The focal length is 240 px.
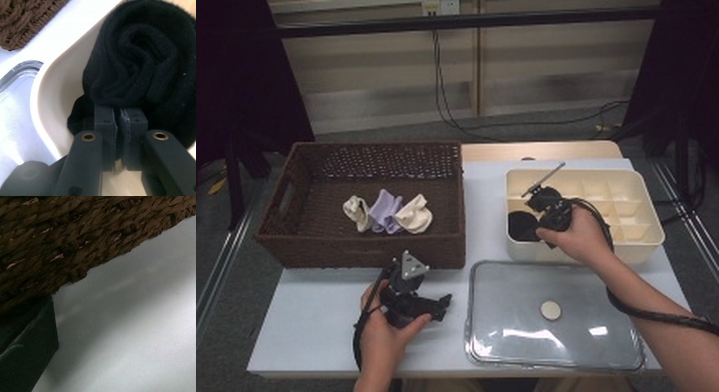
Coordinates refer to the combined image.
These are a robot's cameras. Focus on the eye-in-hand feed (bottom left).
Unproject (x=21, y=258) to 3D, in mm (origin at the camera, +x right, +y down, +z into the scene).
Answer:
(-25, -12, 86)

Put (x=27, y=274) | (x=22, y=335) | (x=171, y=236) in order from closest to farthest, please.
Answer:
(x=22, y=335)
(x=27, y=274)
(x=171, y=236)

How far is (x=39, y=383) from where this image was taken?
95 mm

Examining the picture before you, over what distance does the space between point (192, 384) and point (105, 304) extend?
47mm

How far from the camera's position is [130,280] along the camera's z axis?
0.351 feet

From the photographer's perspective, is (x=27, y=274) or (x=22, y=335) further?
(x=27, y=274)

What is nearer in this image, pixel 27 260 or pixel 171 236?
pixel 27 260

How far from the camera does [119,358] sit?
9.3cm

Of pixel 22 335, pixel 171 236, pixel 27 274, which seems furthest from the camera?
pixel 171 236

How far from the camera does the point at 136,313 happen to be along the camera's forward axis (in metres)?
0.100

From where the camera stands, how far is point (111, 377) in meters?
0.091

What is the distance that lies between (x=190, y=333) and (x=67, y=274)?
0.182ft

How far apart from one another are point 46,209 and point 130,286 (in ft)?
0.154

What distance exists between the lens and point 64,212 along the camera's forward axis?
0.081 meters

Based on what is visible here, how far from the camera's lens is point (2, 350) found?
0.210ft

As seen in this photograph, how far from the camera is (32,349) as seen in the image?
7.4cm

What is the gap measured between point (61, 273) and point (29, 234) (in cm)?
2.2

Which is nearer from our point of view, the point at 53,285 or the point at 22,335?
the point at 22,335

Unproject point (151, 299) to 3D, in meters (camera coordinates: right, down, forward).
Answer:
(0.023, 0.003, 0.101)

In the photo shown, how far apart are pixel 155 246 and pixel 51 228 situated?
0.171 feet

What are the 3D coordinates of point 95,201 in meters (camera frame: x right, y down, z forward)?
(-0.001, -0.032, 0.083)

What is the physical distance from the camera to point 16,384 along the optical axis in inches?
2.67
